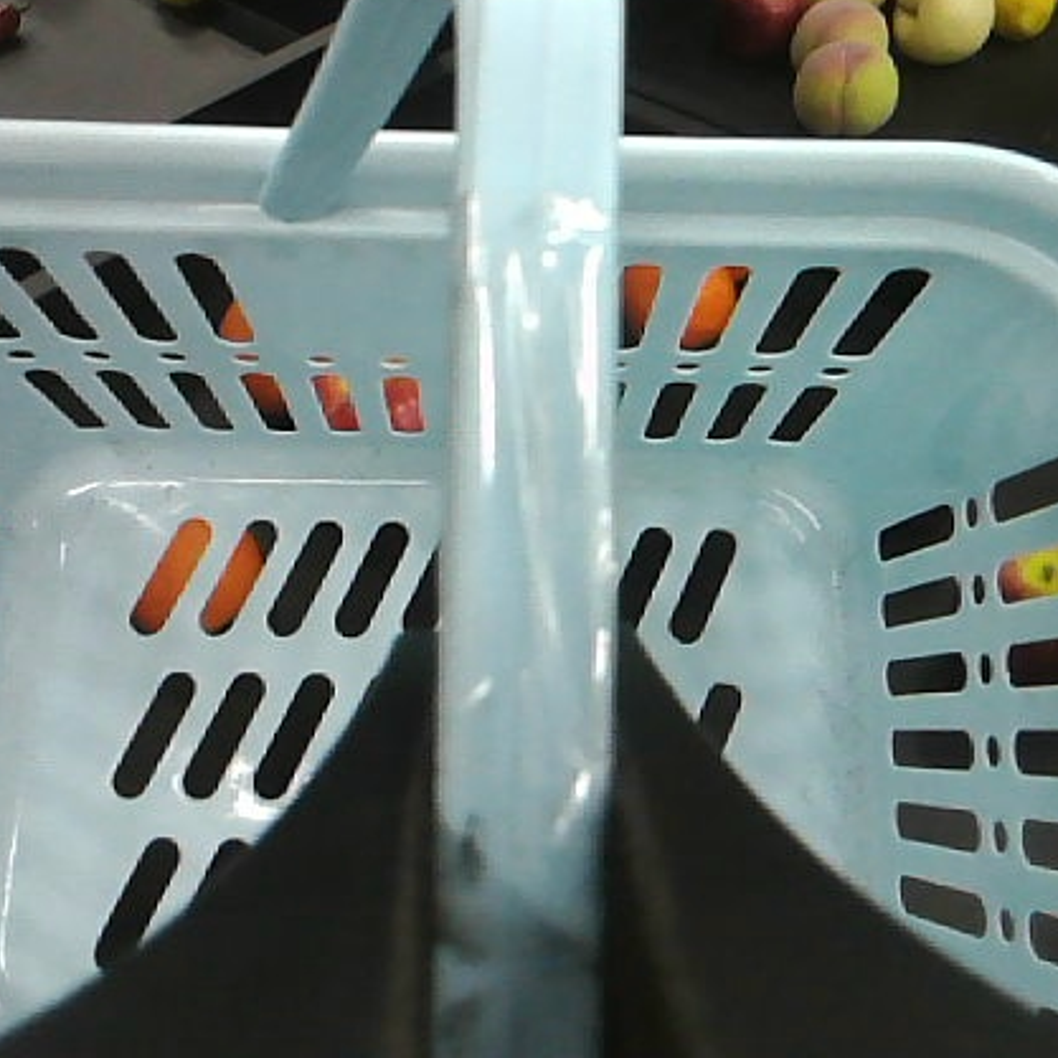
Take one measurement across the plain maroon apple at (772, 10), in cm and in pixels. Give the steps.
True size: about 7.6 cm
Endpoints: (719, 10), (805, 10)
Apparent size = 805 - 719 = 86 px
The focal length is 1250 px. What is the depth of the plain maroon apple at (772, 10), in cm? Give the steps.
Distance from the camera = focal length * true size / apparent size = 1250 * 7.6 / 86 = 110.5 cm
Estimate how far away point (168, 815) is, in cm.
31.9
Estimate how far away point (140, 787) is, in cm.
32.2
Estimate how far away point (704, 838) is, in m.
0.080
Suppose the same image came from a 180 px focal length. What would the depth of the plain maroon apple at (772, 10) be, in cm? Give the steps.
Distance from the camera = focal length * true size / apparent size = 180 * 7.6 / 86 = 15.9 cm
